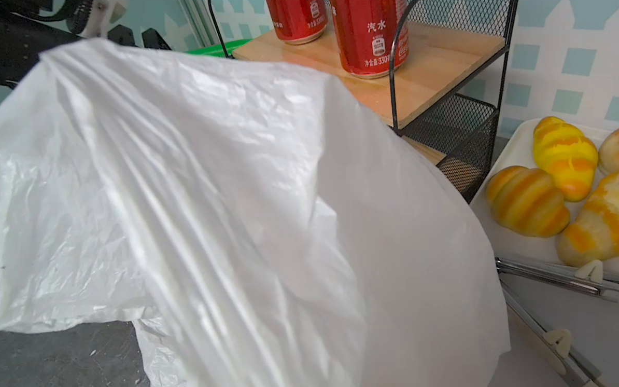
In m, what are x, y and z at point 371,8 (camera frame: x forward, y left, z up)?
(0.283, -0.051, 0.137)

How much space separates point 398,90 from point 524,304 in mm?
205

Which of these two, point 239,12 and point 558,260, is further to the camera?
point 239,12

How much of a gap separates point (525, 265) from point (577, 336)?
0.220 feet

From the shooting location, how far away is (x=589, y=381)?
0.754ft

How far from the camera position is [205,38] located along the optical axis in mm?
829

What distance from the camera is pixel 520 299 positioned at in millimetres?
285

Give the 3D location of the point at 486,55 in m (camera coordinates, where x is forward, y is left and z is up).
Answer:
(0.311, -0.162, 0.116)

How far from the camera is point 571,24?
386mm

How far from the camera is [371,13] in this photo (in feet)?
0.935

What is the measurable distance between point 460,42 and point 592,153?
19.8cm

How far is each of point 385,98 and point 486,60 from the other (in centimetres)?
10.5

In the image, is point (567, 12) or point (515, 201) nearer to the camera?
point (515, 201)

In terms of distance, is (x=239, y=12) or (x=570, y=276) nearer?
(x=570, y=276)

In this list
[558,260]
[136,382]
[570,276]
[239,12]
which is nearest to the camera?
[570,276]

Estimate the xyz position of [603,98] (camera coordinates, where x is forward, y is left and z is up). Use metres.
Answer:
(0.402, -0.359, 0.108)

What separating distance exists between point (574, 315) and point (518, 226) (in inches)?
3.76

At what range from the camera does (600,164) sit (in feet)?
1.226

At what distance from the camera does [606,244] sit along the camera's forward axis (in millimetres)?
300

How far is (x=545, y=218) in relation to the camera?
335 mm

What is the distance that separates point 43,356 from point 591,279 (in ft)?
1.910

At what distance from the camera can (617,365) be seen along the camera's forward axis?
0.251m

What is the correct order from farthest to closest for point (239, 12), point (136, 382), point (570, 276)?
1. point (239, 12)
2. point (136, 382)
3. point (570, 276)
